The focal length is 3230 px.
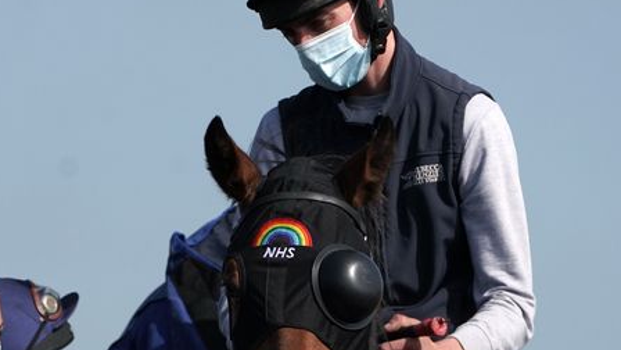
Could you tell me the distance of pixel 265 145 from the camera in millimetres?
13422

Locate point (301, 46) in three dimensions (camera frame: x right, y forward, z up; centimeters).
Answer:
(-3, 1251, 50)

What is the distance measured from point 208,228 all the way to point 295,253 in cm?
293

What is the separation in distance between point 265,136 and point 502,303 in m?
1.85

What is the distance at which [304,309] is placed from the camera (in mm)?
10047

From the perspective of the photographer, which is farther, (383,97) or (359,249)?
(383,97)

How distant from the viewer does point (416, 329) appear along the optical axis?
11.2 meters

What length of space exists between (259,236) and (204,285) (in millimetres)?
2705

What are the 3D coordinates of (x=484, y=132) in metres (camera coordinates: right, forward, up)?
(0.66, 12.30, 0.16)

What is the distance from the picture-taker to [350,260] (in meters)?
10.3

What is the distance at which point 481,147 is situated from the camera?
483 inches

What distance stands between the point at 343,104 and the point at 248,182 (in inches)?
73.5

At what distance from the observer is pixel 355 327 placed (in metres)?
10.3

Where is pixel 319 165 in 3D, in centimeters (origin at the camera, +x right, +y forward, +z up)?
(3, 1119, 3)

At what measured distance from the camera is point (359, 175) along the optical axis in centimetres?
1106

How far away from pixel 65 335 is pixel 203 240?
1639 mm

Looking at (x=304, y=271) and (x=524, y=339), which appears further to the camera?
(x=524, y=339)

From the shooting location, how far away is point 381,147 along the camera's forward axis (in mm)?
11025

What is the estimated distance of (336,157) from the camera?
1158 centimetres

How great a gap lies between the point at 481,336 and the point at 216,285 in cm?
158
